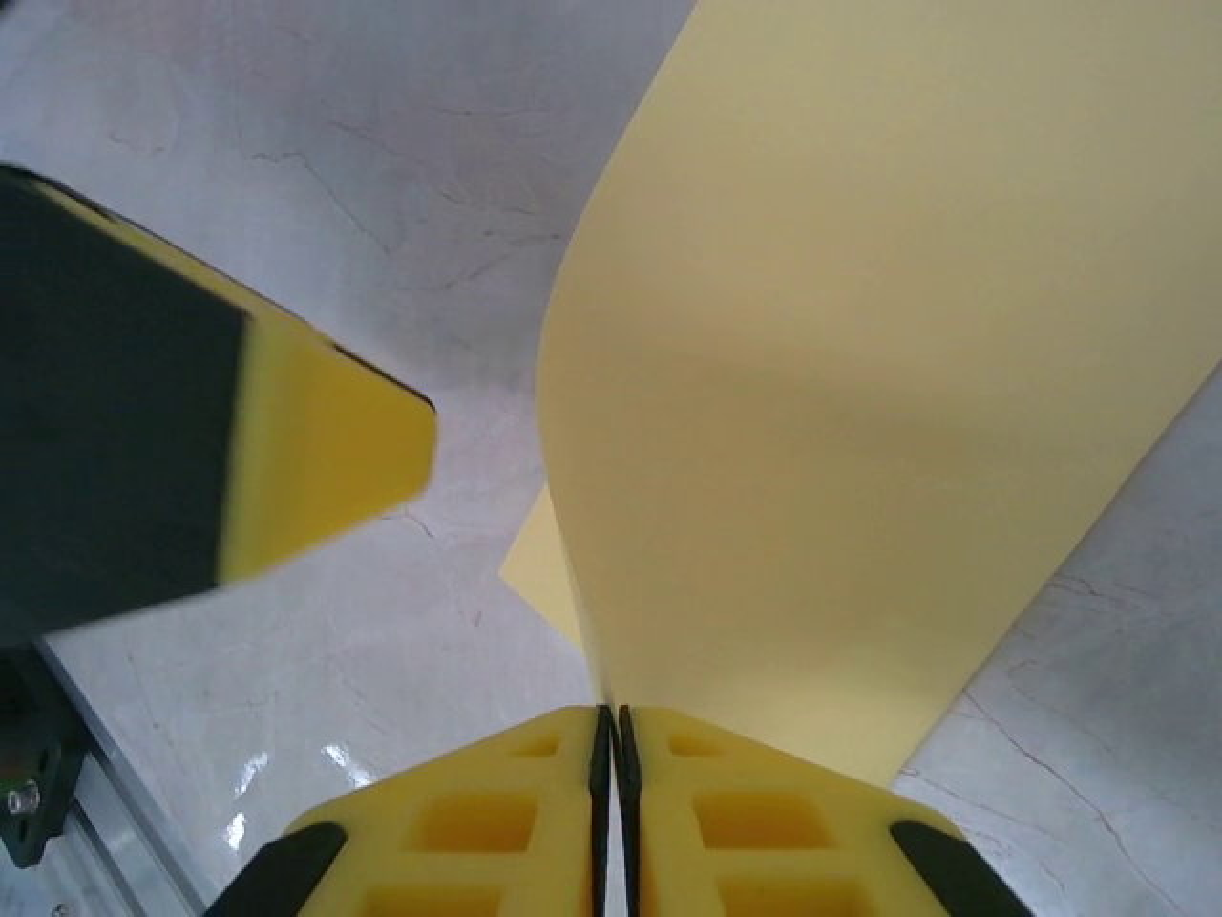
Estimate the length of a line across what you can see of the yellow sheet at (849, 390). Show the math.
True span ≈ 12.8 cm
Edge pixels: (539, 390), (1194, 390)
Apparent span = 1194 − 539 = 655 px
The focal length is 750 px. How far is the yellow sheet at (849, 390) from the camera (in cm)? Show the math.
Depth = focal length × true span / apparent span = 750 × 12.8 / 655 = 14.7 cm
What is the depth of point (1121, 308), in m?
0.12
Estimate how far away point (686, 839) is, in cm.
6.1
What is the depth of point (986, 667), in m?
0.13
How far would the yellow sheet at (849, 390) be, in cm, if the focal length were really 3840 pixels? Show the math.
Depth = focal length × true span / apparent span = 3840 × 12.8 / 655 = 75.0 cm
